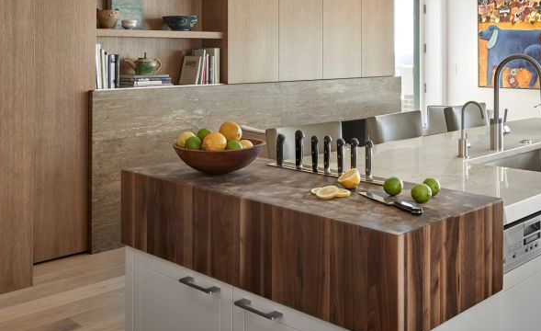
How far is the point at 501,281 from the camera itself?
1741mm

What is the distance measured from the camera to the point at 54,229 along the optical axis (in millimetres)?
4319

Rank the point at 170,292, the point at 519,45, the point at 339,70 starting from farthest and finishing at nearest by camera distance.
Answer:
1. the point at 519,45
2. the point at 339,70
3. the point at 170,292

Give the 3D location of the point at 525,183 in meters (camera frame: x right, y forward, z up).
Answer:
(0.83, 2.08, -0.06)

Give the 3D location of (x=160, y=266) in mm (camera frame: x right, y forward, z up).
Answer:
(-335, 2077, -305)

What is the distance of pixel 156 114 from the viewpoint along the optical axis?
4615 mm

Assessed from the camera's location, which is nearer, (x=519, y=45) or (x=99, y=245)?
(x=99, y=245)

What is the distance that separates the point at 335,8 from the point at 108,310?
135 inches

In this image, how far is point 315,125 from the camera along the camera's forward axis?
3900mm

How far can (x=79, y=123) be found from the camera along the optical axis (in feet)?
14.2

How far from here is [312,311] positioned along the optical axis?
5.21ft

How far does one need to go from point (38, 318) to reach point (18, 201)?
73 centimetres

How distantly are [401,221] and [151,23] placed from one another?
149 inches

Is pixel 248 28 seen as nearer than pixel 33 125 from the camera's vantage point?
No

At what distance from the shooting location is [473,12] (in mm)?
7866

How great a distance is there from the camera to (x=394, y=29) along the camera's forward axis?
6.48 metres

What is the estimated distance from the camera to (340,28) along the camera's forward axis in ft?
19.2

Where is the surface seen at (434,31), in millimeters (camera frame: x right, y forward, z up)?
(2061, 7994, 1673)

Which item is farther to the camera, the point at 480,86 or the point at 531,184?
the point at 480,86

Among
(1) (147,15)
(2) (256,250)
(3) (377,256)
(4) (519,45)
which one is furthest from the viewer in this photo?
(4) (519,45)

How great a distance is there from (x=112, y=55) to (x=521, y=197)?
10.7ft

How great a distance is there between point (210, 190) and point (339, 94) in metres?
4.15

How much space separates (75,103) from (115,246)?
101 cm
